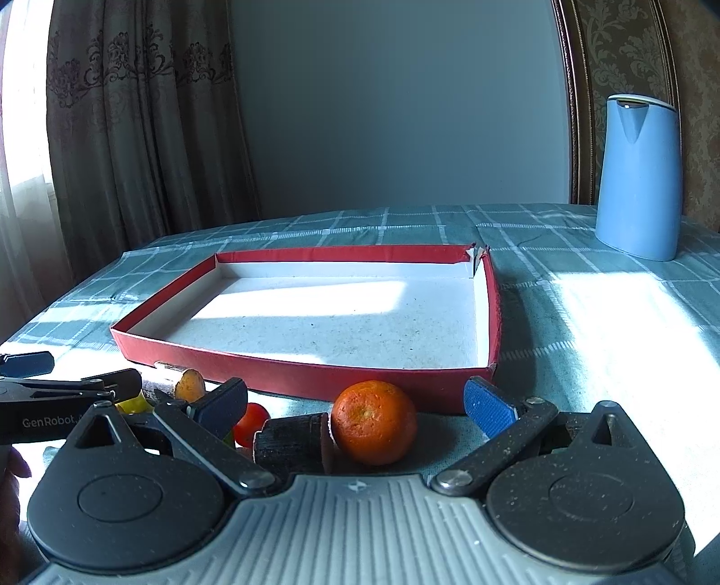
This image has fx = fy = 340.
<question>Viewed from the camera, which direction does the tall blue jug move if it trades places with the orange located at (373,417): left or right?</question>
<answer>Left</answer>
<question>Passing an item from the spot of the orange located at (373,417) to the spot of the tall blue jug, which image direction does it move: right or left?</question>
<answer>Right</answer>
<question>Would a depth camera at this viewpoint give the orange located at (373,417) a lesser depth reading than the tall blue jug?</question>
<answer>Yes</answer>
